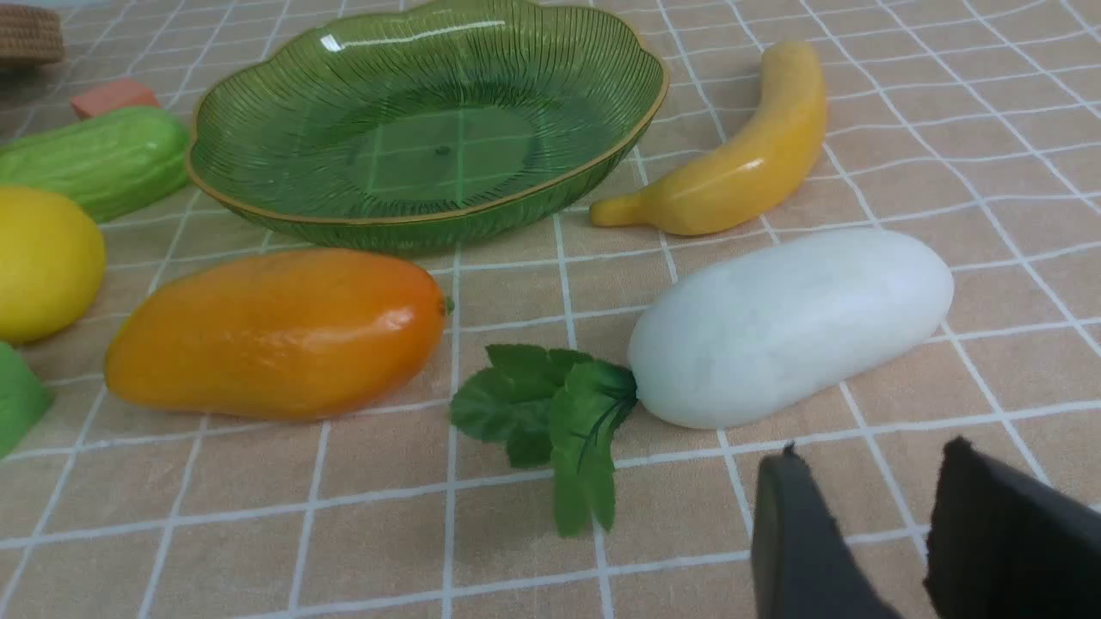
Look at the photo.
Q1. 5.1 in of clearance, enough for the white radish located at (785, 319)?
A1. yes

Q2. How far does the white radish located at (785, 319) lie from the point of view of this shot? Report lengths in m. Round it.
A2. 0.25 m

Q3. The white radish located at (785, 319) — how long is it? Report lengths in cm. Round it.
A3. 12 cm

